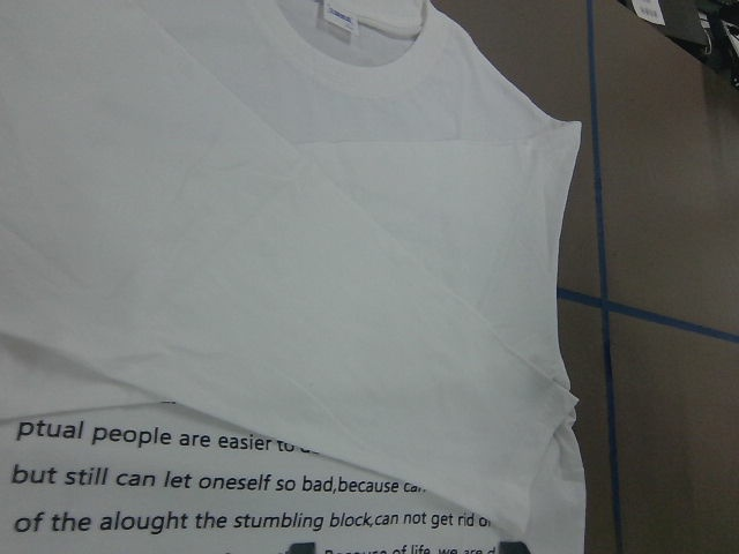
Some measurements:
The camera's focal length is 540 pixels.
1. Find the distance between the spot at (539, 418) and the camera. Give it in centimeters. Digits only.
44.6
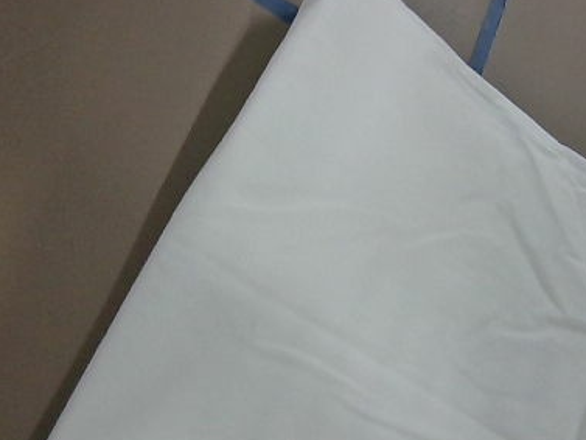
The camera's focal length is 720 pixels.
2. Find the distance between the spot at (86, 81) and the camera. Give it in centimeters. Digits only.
29.2
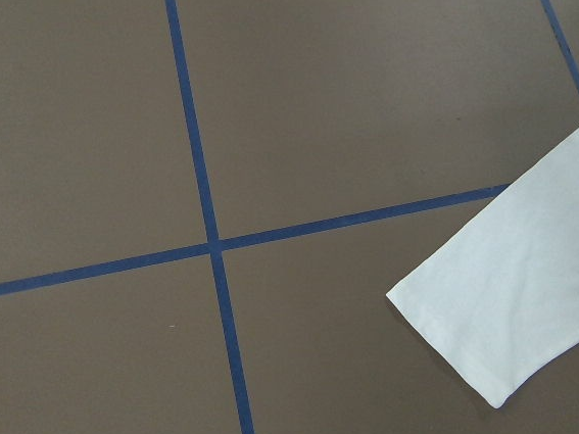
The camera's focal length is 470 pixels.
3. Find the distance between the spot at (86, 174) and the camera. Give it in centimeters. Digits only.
42.9
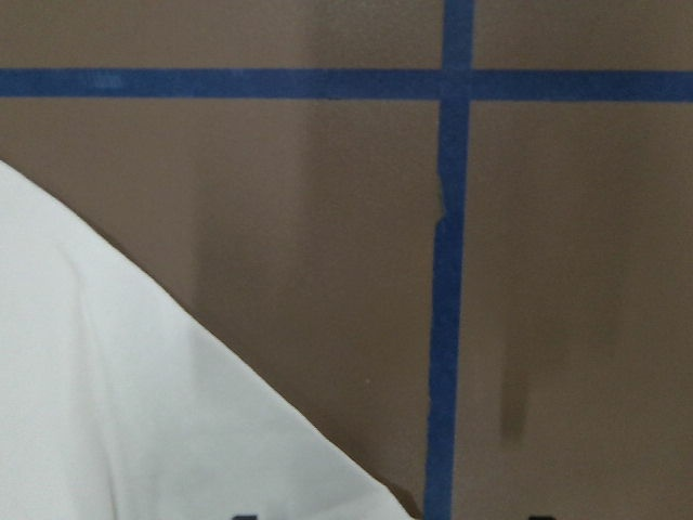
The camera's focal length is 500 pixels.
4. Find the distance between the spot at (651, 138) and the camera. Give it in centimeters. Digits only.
16.5
